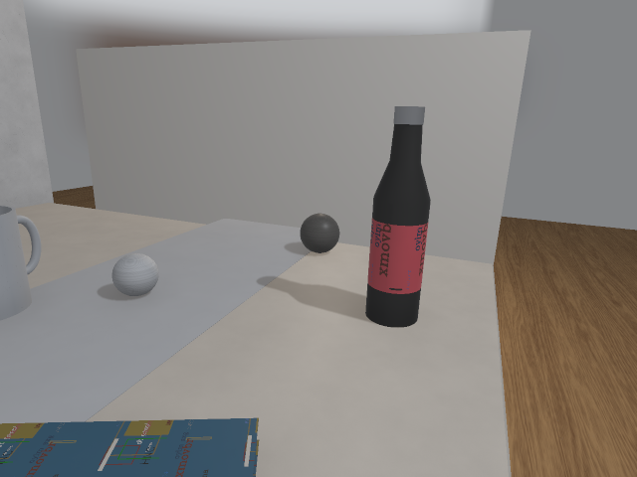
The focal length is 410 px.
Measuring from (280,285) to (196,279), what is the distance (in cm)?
11.6

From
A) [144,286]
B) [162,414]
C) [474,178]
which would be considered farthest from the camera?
[474,178]

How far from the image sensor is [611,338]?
192.6 cm

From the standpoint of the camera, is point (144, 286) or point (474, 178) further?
point (474, 178)

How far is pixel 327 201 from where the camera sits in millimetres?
891

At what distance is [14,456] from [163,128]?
0.885m

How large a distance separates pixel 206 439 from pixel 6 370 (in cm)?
21.9

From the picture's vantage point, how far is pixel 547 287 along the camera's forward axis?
2514 millimetres

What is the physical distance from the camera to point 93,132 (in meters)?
1.087

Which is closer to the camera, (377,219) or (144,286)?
(377,219)

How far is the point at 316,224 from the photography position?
2.132 feet

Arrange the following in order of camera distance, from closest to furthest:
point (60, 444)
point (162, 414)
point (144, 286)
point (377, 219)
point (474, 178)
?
1. point (60, 444)
2. point (162, 414)
3. point (377, 219)
4. point (144, 286)
5. point (474, 178)

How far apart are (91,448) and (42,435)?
3.7 centimetres

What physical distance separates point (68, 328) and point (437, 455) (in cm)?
37.3

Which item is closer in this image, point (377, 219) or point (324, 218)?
point (377, 219)

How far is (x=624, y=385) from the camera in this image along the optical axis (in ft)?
5.167

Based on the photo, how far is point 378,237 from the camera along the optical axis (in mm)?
427

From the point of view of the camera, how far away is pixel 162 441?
253 millimetres

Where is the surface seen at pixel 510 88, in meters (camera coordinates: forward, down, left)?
(0.714, -0.264, -0.337)

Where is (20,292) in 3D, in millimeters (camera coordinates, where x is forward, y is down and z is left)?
(448, 60, 329)

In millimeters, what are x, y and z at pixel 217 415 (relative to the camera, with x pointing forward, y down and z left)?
(303, 133, 76)

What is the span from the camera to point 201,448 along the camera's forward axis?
0.815 feet

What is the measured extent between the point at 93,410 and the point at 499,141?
731 millimetres
